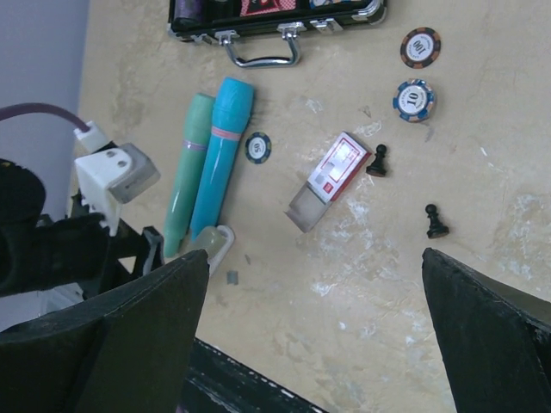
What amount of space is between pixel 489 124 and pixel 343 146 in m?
0.143

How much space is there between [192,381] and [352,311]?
284 millimetres

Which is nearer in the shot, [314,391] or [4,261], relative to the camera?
[4,261]

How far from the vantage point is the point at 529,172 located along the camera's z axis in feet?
1.001

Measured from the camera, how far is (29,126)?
28.23 inches

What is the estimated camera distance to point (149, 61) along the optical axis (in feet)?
1.967

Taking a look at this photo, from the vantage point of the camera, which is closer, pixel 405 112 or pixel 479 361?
pixel 479 361

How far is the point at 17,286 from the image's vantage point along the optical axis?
0.996ft

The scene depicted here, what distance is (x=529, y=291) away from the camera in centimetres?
30.7

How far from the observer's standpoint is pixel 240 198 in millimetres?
498

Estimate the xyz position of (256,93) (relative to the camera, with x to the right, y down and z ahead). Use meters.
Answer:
(-0.023, -0.143, 0.479)

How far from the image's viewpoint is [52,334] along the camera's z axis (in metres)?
0.069

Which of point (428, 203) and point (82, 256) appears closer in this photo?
point (82, 256)

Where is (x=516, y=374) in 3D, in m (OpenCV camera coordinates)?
(0.051, 0.036, 0.073)

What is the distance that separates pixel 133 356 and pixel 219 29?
45.0cm

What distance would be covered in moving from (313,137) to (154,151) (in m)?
0.281

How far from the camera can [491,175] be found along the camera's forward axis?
1.062ft

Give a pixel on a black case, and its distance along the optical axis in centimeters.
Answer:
[275, 17], 41.6 centimeters

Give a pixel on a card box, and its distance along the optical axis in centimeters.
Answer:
[330, 180], 40.4 centimeters
